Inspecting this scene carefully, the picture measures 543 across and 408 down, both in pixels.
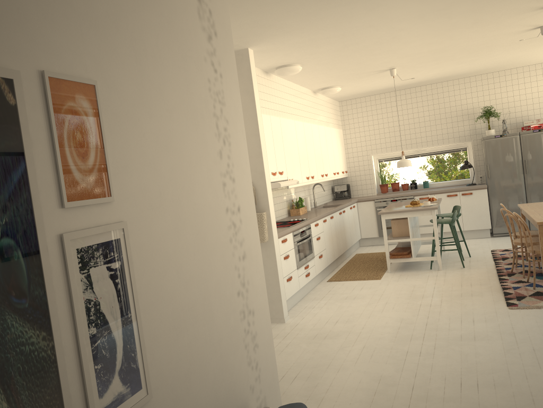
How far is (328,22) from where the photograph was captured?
172 inches

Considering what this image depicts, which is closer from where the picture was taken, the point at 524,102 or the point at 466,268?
the point at 466,268

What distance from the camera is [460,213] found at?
23.0ft

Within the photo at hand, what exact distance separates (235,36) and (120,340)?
3.83 metres

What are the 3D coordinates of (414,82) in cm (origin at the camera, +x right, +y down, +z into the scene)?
(257, -211, 844)

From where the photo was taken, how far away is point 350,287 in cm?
613

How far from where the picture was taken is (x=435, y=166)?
9136mm

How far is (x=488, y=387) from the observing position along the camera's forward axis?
10.0 feet

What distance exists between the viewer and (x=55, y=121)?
98cm

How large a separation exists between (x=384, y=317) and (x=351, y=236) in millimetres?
3680

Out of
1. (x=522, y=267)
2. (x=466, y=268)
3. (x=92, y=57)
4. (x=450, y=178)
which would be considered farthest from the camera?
(x=450, y=178)

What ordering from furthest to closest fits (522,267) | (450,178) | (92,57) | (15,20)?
(450,178)
(522,267)
(92,57)
(15,20)

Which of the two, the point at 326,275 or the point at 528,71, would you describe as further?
the point at 528,71

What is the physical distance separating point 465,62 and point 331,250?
3519 millimetres

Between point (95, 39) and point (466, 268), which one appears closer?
point (95, 39)

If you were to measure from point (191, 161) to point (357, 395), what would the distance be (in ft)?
7.85

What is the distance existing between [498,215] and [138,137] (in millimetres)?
8147

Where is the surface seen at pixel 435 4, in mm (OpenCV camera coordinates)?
(1491, -1778, 4273)

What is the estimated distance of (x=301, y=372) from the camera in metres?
3.69

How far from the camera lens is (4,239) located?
2.78 ft

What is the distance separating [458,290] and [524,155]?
151 inches

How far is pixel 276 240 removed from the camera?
197 inches

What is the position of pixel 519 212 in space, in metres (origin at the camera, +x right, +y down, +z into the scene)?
(4.24, 0.20, 8.04)
